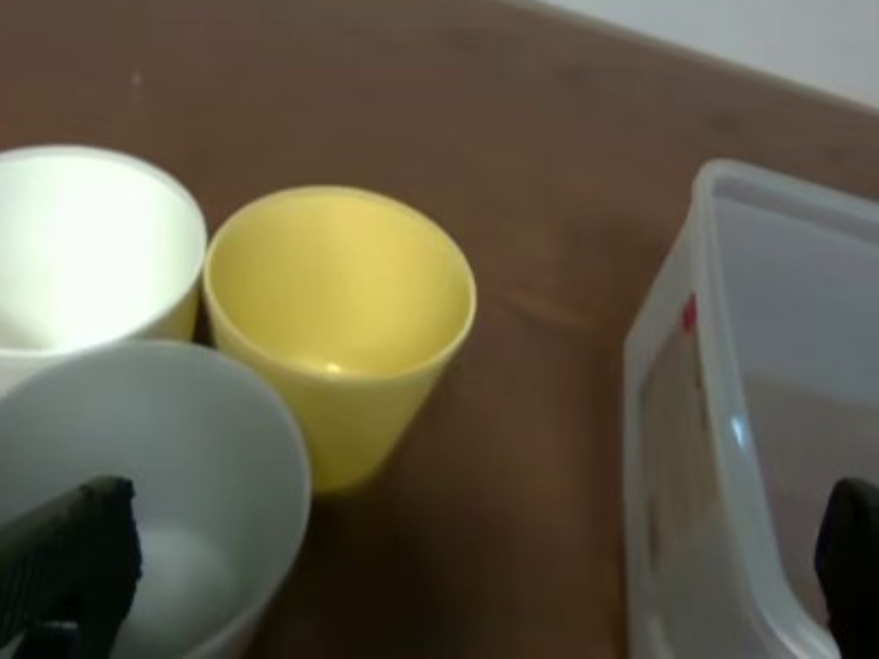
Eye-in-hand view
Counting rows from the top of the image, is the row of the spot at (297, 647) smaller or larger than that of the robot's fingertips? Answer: Larger
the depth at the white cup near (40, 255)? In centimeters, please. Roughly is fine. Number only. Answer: 23
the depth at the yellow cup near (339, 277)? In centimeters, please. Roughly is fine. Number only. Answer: 25
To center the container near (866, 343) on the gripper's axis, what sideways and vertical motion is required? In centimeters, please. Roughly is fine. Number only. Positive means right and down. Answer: 18, 10
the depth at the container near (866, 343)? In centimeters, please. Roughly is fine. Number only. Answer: 33
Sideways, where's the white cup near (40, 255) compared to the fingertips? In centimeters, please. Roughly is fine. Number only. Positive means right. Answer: -14
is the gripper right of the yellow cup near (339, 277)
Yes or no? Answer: Yes
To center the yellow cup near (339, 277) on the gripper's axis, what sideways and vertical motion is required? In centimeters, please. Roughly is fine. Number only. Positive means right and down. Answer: -5, 4
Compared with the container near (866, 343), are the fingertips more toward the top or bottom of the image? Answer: Bottom
